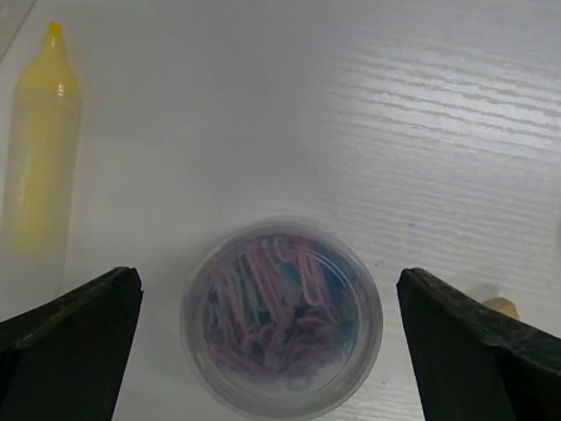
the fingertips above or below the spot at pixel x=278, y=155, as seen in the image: below
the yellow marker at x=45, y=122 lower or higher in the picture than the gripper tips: higher
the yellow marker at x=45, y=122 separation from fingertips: 0.10 m
